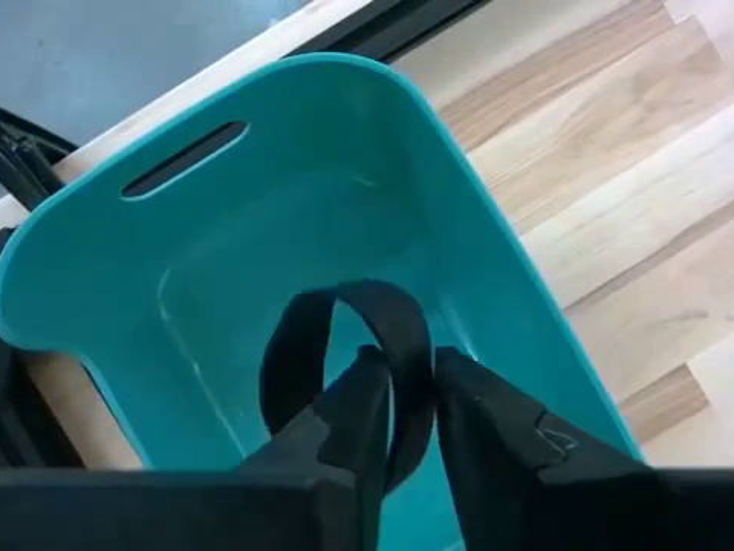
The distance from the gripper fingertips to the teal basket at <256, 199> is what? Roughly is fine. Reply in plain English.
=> Approximately 5 inches.
